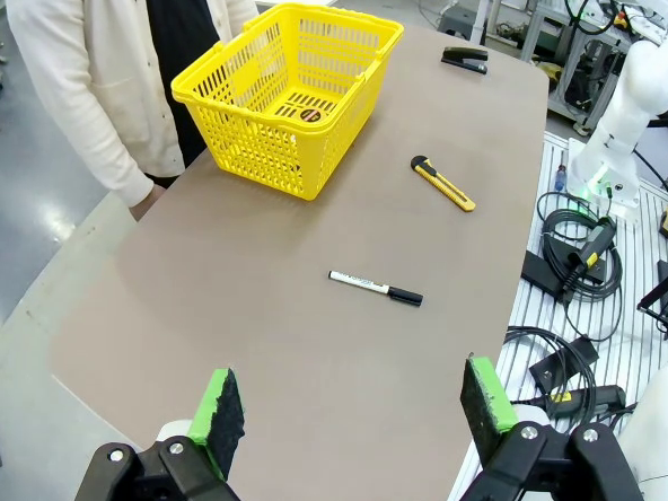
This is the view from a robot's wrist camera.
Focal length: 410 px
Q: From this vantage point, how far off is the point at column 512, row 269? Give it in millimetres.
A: 603
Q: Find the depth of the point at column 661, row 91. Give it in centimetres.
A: 57.6
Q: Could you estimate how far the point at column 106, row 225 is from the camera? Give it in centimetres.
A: 174.1
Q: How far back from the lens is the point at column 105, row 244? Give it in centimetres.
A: 168.0
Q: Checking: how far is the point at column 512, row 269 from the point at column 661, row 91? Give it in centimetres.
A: 50.4
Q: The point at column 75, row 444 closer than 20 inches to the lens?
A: No
